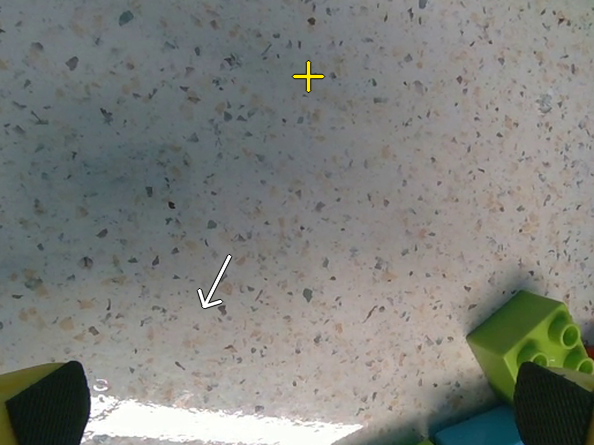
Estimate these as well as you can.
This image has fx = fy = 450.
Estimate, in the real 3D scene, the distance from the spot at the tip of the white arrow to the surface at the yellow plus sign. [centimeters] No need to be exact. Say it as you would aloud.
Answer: eight centimetres
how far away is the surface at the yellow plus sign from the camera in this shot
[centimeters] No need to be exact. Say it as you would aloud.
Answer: fourteen centimetres
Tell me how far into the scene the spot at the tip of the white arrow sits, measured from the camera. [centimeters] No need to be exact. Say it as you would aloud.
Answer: fourteen centimetres
